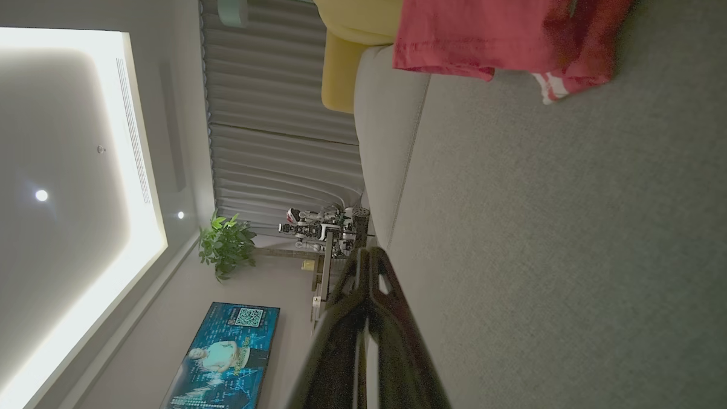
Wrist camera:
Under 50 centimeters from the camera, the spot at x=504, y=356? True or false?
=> true
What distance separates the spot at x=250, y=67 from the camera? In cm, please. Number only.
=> 353
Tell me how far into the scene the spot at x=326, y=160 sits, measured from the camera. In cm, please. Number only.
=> 405
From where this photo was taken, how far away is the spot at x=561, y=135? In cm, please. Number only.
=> 17
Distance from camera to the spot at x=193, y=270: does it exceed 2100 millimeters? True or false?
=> true
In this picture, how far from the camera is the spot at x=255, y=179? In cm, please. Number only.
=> 412
